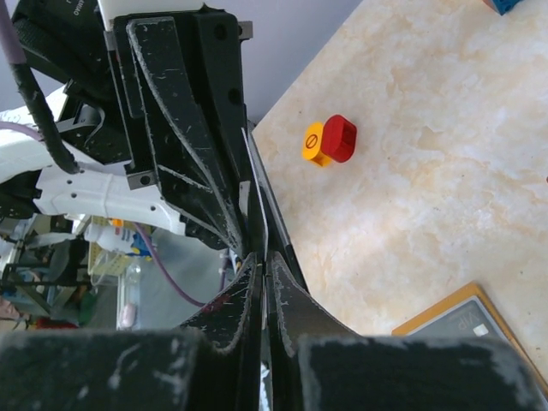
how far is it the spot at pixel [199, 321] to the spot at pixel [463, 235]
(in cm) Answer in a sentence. The distance from the spot at pixel [199, 321] to the spot at pixel [463, 235] is 36.6 centimeters.
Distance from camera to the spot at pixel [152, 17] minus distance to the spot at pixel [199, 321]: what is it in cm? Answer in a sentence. The spot at pixel [152, 17] is more remote from the camera than the spot at pixel [199, 321] by 9.9 centimeters.
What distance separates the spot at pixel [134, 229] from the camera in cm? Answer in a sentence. Seen from the camera, the spot at pixel [134, 229] lies at a depth of 87.3 centimeters.
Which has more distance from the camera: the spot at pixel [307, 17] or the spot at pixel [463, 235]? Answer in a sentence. From the camera's viewpoint, the farther of the spot at pixel [463, 235] and the spot at pixel [307, 17] is the spot at pixel [307, 17].
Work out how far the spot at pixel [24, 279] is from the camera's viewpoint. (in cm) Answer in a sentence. Measured from the camera, the spot at pixel [24, 279] is 268.6 centimeters away.
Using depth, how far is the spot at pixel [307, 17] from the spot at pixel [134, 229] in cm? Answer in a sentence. From the spot at pixel [307, 17] to the spot at pixel [134, 229] it is 59.6 centimeters.
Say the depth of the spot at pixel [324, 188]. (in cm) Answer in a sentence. The spot at pixel [324, 188] appears at a camera distance of 55.3 centimeters.
